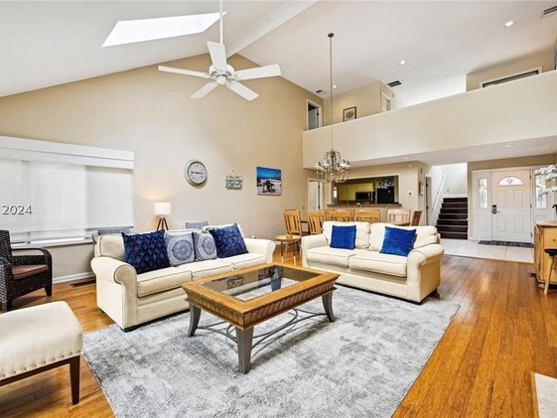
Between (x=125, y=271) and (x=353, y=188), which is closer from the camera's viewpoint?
(x=125, y=271)

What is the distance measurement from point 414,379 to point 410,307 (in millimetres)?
1369

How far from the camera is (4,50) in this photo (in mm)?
2456

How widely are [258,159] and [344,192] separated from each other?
3.44 meters

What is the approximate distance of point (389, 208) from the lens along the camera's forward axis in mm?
8071

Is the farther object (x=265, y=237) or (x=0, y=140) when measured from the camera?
(x=265, y=237)

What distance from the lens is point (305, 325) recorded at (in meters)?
2.57

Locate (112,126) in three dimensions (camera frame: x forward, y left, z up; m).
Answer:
(4.46, 2.88, 1.43)

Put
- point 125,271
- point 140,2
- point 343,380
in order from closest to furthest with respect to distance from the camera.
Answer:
point 343,380, point 125,271, point 140,2

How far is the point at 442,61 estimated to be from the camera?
682 cm

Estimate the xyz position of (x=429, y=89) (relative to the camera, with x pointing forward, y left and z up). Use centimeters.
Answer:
(857, -465, 370)

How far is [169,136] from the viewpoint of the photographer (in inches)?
205

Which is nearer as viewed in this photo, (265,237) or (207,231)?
(207,231)

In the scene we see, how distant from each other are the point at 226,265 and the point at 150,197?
270 centimetres

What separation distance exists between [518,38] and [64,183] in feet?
30.3

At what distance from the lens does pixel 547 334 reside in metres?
2.50

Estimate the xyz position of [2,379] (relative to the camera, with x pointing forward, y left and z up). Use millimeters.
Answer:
(1307, 1438, -889)

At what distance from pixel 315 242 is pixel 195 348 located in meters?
2.65

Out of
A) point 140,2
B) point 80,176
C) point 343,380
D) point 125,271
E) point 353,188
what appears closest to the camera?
point 343,380

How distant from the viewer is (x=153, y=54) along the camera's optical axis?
14.4 feet

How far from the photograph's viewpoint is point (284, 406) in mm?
1552

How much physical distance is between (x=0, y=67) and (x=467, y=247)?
9083mm

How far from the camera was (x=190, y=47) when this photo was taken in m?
4.85
